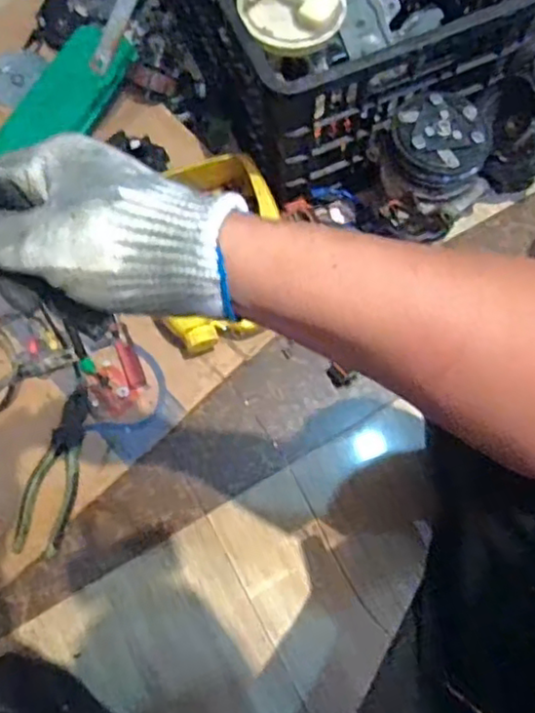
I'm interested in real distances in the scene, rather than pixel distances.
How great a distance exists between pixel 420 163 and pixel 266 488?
1.397ft

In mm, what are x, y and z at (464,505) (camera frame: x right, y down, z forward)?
(128, 96, 435)

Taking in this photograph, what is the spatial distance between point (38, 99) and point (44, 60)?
0.112m

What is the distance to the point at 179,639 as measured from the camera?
784 mm

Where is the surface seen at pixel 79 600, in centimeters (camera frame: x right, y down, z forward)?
(-21.6, 27.9, 79.8)

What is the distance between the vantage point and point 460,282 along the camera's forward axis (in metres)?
0.281

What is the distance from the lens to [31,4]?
1.017 m

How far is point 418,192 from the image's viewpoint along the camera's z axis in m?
0.760

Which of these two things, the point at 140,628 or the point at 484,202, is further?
the point at 484,202

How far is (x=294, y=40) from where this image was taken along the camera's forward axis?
2.330ft

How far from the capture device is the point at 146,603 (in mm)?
793

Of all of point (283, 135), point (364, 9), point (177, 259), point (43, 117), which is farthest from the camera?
point (43, 117)

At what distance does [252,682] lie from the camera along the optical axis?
0.769 meters

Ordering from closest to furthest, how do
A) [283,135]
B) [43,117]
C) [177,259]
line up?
1. [177,259]
2. [283,135]
3. [43,117]

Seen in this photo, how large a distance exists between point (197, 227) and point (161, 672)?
645mm

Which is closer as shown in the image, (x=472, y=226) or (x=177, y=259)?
(x=177, y=259)

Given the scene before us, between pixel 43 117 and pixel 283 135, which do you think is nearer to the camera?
pixel 283 135

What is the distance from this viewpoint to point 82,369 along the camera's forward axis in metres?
0.854

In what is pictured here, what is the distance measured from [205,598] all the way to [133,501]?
0.140 metres

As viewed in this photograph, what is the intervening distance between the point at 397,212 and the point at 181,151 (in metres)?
0.324

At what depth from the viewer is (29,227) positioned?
0.931 feet

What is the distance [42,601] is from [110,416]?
21.9 centimetres

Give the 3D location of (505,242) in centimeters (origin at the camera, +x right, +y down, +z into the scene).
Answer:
(33.8, -16.2, 92.1)
